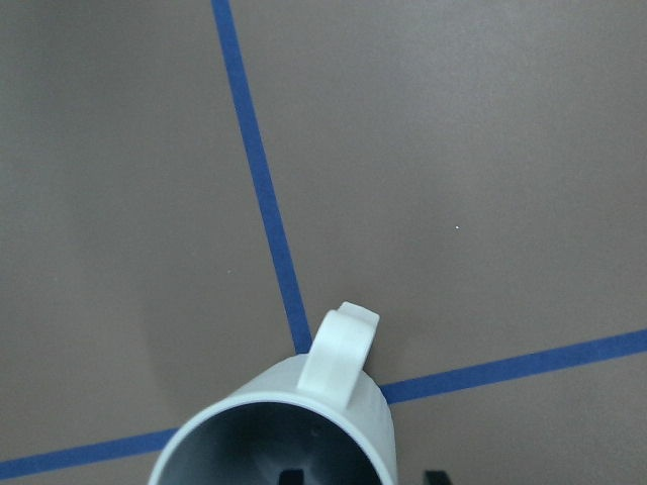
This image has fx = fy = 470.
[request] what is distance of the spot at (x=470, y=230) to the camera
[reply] 9.5in
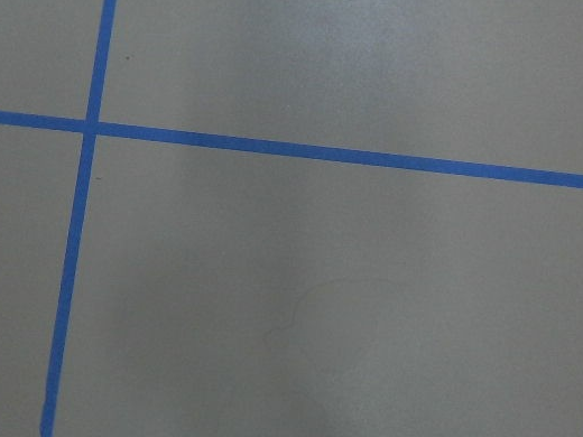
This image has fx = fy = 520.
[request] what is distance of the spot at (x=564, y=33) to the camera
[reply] 15.2in
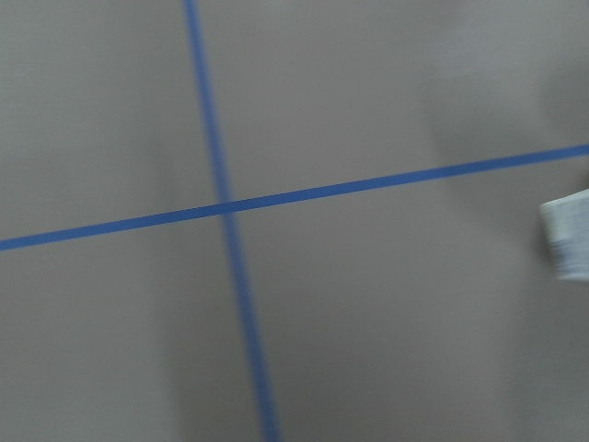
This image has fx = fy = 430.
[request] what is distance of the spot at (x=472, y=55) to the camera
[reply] 15.6in
